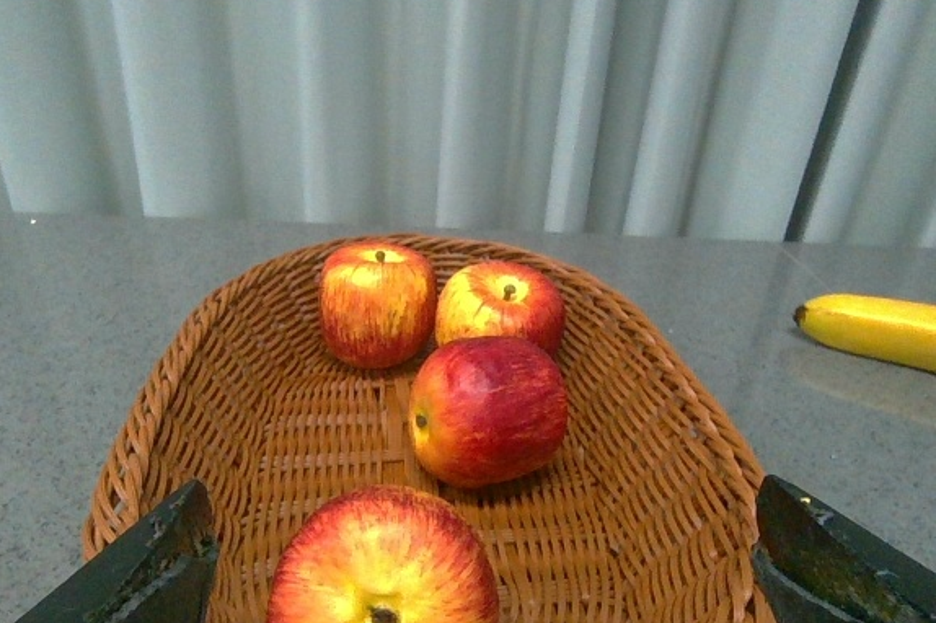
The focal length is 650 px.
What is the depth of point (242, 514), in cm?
28.5
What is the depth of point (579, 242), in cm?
63.9
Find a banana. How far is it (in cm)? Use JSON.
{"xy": [883, 328], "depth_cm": 42.9}
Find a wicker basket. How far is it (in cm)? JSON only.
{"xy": [636, 622], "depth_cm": 23.6}
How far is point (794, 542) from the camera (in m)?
0.090
